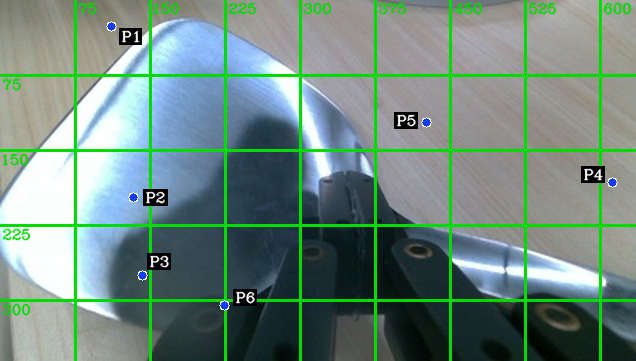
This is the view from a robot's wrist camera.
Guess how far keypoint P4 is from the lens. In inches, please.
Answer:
4.6 inches
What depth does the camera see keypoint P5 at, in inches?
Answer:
5.3 inches
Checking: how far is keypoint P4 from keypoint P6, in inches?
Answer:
5.4 inches
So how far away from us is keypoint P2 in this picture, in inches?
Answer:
4.0 inches
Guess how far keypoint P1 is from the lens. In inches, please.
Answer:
7.1 inches
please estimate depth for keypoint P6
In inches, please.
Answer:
2.3 inches
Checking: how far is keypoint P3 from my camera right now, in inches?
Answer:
3.7 inches
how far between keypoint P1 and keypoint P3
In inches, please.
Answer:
6.1 inches
